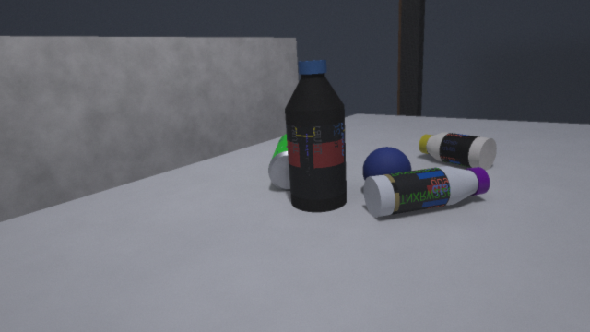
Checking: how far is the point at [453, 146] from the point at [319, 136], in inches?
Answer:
9.5
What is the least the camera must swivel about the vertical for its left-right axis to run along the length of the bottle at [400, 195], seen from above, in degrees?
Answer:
14
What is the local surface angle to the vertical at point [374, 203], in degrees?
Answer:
0
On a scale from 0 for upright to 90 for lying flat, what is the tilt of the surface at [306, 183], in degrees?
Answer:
0
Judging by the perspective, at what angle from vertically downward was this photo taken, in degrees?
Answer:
74
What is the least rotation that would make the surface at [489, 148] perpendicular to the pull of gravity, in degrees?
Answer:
90
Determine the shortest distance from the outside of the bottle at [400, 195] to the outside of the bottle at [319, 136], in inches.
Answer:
0.9
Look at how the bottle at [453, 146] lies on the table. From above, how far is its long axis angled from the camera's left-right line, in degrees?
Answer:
55
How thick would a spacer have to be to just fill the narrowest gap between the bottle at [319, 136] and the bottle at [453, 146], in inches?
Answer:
7.2
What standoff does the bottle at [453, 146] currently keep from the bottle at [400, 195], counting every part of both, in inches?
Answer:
3.2
